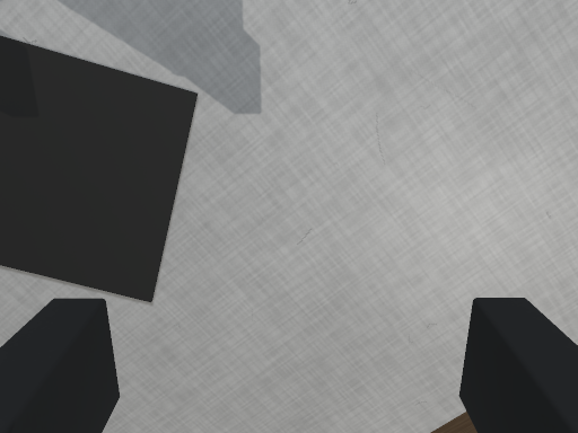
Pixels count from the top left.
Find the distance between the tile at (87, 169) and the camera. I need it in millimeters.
Approximately 190 mm.
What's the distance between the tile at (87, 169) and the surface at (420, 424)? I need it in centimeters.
It comes to 20.0 cm.
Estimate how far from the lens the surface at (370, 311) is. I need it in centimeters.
Around 21.5 cm.
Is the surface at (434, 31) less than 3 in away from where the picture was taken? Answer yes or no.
no
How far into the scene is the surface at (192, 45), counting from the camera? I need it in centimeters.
17.7 cm.
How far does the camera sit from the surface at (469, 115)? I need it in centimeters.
That's 18.6 cm.
